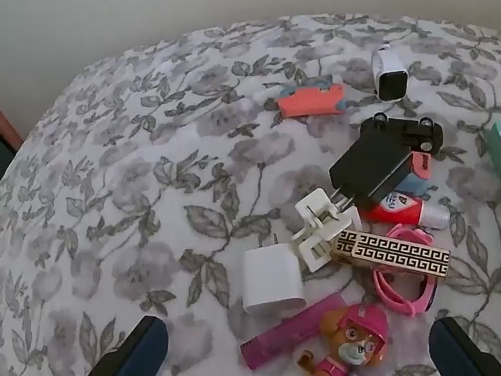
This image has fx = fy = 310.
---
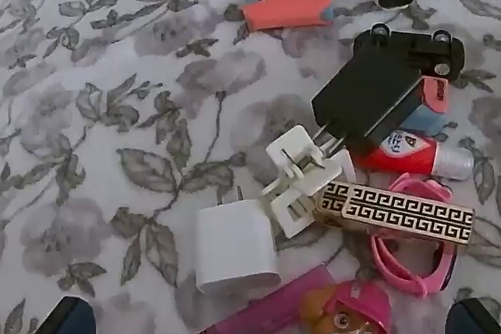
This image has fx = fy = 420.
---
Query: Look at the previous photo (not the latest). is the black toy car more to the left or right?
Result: Right.
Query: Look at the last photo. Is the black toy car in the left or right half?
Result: Right.
